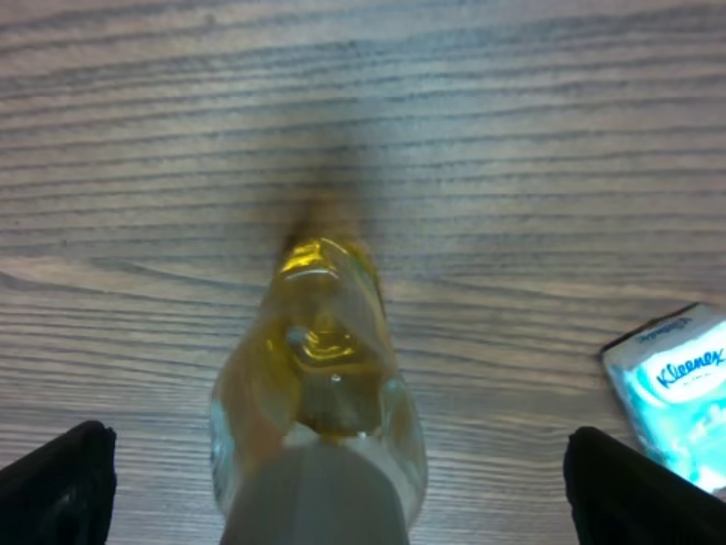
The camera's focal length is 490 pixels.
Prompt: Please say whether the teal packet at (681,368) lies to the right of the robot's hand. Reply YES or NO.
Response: YES

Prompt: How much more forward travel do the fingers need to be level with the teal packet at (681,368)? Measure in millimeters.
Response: 97 mm

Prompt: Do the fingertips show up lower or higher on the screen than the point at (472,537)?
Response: higher

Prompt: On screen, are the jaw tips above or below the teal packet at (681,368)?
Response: below

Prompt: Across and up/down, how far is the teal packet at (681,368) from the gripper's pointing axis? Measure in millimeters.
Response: right: 138 mm and down: 51 mm

